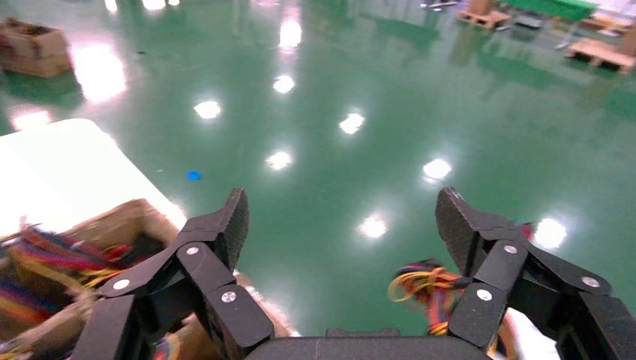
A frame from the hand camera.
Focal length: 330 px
Taking depth into account, point (616, 88) and point (505, 19) are 2.32 metres apart.
The distance between the camera and point (200, 49) comes out to 3.02 metres.
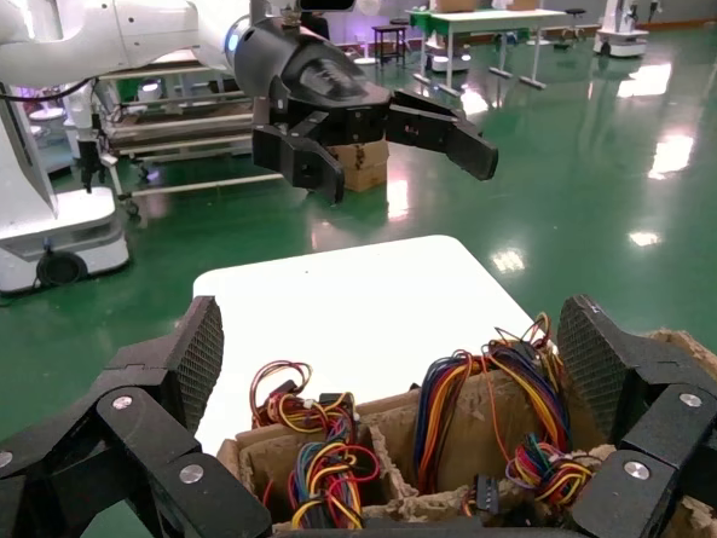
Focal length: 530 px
Taking depth into account, point (614, 152) and point (74, 380) are 3.36 metres apart.
The distance between the camera and point (613, 160) comes out to 3.37 metres.
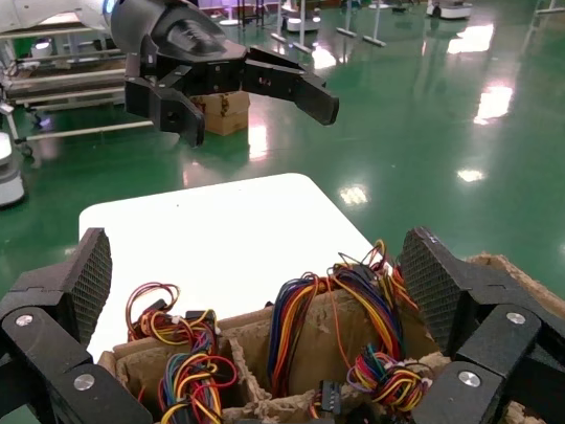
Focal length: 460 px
Taking depth into account, point (415, 126) and point (250, 22) are 3.48 metres apart.
The distance between the camera and point (443, 25) comes out to 5.94 metres.
